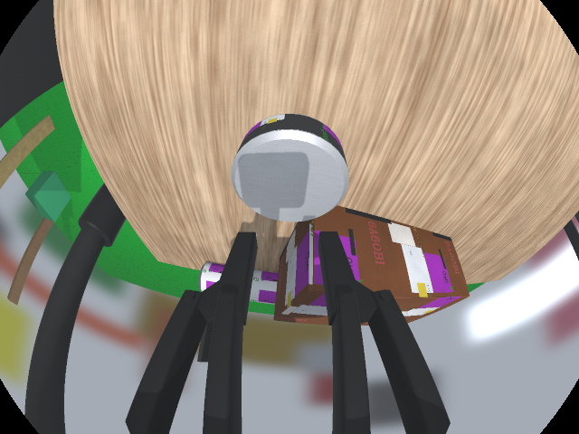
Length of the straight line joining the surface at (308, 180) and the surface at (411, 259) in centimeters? Approx. 14.1 centimetres
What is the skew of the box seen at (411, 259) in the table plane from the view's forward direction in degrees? Approx. 78 degrees
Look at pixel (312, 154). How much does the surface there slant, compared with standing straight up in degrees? Approx. 90 degrees
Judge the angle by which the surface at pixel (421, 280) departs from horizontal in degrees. Approx. 90 degrees
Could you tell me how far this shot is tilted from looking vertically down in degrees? Approx. 50 degrees
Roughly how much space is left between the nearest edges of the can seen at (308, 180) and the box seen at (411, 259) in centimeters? Approx. 0.5 centimetres
